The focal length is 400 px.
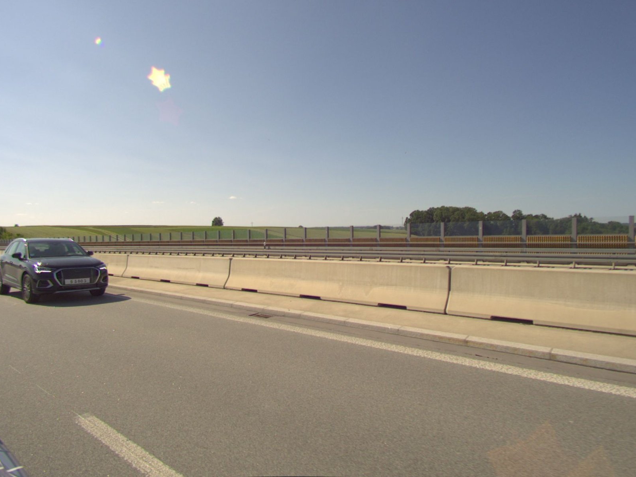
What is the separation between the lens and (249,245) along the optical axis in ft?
105

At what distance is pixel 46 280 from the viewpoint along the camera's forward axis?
12473mm

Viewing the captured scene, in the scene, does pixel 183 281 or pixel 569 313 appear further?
pixel 183 281

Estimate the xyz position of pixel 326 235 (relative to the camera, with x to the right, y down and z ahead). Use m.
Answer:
(0.55, -0.17, 27.11)

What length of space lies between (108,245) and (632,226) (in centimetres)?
4959

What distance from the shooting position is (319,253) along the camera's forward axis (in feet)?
84.0

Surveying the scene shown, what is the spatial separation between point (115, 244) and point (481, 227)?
4191 cm

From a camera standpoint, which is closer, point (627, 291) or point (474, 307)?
point (627, 291)

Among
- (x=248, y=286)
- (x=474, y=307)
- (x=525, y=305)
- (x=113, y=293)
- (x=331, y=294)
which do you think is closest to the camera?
(x=525, y=305)

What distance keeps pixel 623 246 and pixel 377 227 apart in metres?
11.7

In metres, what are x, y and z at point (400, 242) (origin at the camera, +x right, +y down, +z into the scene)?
(4.82, 0.24, 23.61)

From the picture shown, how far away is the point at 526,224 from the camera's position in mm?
19637

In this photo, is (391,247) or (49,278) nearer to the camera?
(49,278)

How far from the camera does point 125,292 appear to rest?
38.3ft

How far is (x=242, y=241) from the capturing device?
32480 millimetres

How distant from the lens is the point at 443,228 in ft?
72.5

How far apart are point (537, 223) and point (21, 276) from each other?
69.3ft

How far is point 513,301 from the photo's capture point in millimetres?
6384

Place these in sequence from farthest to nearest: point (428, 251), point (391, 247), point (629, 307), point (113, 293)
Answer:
point (391, 247)
point (428, 251)
point (113, 293)
point (629, 307)

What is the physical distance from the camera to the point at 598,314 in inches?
224

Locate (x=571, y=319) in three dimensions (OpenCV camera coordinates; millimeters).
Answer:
(3560, 1114, 5798)

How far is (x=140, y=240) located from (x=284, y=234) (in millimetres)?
21901

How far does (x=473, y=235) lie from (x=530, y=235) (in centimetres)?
267
